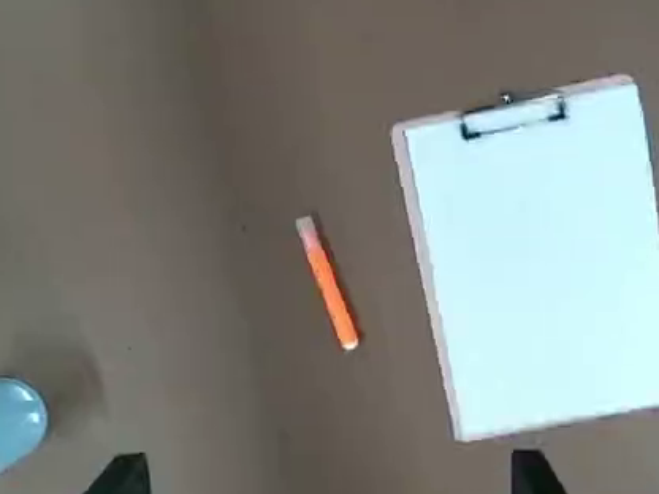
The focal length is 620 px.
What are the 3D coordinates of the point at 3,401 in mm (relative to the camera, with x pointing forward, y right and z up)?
(585, -299, -143)

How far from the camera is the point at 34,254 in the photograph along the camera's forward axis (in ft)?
2.033

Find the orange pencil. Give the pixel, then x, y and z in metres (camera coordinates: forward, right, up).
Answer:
[328, 282], at (0.582, 0.000, -0.034)

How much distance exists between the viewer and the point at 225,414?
0.612 metres

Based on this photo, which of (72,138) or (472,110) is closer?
(472,110)

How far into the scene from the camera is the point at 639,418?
56.5 cm

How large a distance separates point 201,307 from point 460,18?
0.366 m

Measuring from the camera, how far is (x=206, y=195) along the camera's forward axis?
0.594 m

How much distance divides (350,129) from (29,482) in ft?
1.581

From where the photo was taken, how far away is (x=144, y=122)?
0.595 m

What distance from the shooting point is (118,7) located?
23.12 inches

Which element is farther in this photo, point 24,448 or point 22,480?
point 22,480

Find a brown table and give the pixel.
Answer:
(239,238)

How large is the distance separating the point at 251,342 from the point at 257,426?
8.4 cm

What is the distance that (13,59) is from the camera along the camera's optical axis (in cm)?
60.4

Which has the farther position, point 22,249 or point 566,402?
point 22,249

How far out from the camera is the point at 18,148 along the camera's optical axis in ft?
2.007

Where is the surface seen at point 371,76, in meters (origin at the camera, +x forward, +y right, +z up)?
(0.565, 0.040, 0.158)

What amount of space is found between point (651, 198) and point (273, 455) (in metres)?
0.436
